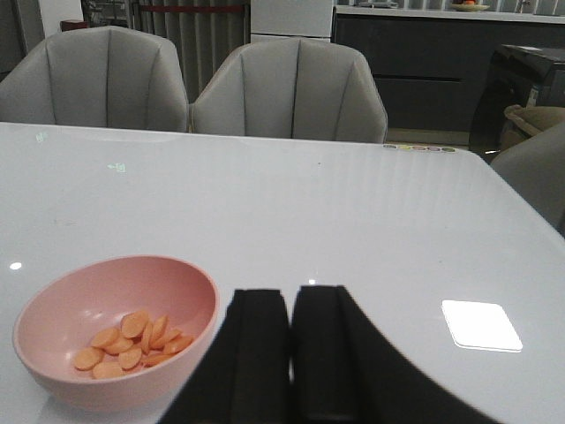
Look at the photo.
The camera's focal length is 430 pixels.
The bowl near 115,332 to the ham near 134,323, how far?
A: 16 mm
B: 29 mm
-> A
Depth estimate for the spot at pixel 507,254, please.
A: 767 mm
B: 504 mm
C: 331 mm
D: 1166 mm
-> B
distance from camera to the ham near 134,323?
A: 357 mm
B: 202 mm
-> A
